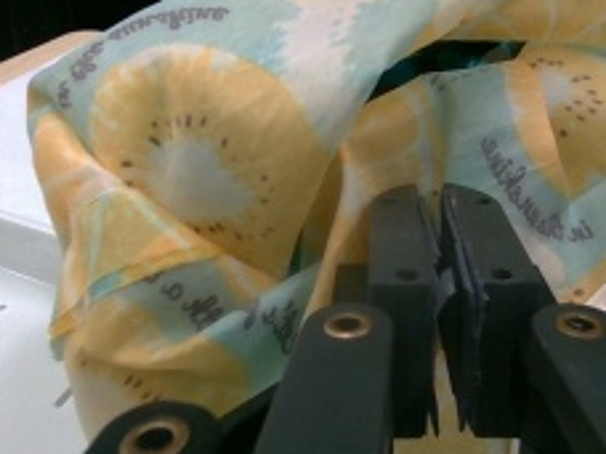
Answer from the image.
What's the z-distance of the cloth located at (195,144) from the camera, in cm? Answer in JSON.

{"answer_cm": 9.7}

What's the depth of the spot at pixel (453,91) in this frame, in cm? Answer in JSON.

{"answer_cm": 10.8}

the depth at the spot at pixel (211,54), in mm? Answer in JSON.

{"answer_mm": 97}

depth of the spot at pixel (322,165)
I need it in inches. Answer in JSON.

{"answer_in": 3.8}

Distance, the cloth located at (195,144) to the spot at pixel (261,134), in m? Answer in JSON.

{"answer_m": 0.012}

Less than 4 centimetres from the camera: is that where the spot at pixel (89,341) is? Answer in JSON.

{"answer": false}

